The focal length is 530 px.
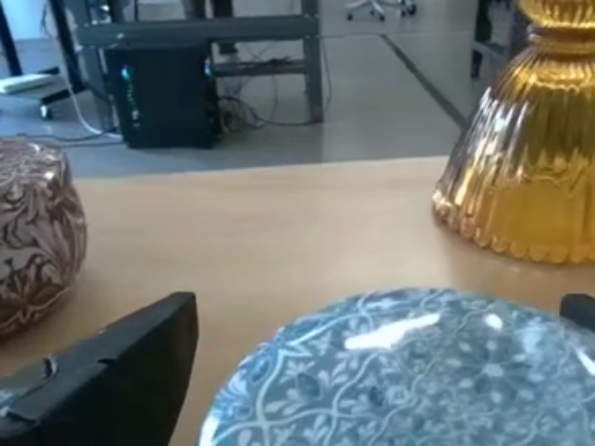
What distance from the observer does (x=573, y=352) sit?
0.228 feet

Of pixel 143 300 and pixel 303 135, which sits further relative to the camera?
pixel 303 135

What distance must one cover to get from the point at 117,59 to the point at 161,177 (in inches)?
95.25

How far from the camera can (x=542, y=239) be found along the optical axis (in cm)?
15.6

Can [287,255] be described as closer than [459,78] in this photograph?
Yes

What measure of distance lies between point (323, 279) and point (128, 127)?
2.584 metres

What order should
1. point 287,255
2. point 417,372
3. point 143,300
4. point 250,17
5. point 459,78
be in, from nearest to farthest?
point 417,372, point 143,300, point 287,255, point 250,17, point 459,78

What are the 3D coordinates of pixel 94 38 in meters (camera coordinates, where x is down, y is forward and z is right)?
(-0.852, 2.488, -0.930)

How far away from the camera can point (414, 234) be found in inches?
7.24

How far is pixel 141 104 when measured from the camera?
8.257ft

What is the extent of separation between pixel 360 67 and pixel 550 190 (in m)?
3.595

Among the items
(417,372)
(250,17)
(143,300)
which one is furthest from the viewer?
(250,17)

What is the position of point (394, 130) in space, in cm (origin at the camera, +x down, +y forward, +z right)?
(-46.5, 263.6, 49.4)

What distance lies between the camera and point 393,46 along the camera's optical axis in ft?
12.808

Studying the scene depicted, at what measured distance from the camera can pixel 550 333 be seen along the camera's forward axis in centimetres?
7.2

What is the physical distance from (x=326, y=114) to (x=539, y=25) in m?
2.755

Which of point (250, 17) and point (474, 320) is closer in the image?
point (474, 320)

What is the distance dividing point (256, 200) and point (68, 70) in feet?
10.229

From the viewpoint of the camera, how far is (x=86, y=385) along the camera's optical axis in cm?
6.8

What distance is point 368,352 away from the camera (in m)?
0.071

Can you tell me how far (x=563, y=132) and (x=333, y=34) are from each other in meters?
4.177

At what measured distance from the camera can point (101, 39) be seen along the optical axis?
2.465m

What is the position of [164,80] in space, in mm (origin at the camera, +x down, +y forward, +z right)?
(-651, 2450, -603)
